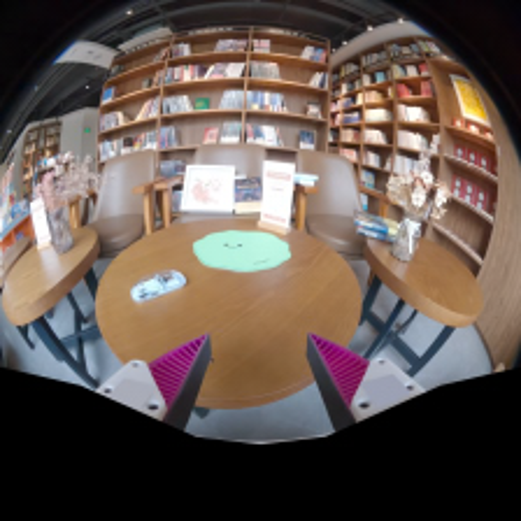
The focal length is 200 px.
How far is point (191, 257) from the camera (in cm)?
47.5
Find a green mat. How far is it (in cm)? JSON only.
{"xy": [243, 250], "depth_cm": 51.9}
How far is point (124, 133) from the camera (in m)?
1.63
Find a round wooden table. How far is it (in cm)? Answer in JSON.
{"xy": [233, 315], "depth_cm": 32.7}
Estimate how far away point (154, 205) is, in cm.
103.2
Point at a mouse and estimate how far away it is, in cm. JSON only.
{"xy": [159, 287], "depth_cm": 34.7}
